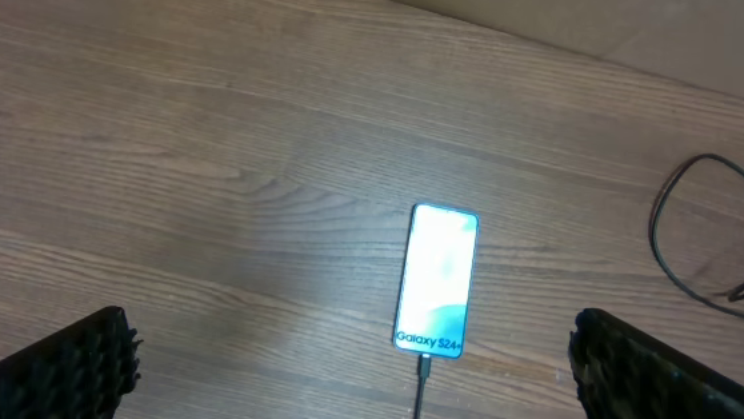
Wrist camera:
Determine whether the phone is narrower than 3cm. Nope.
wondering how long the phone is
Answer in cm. Approx. 16cm.
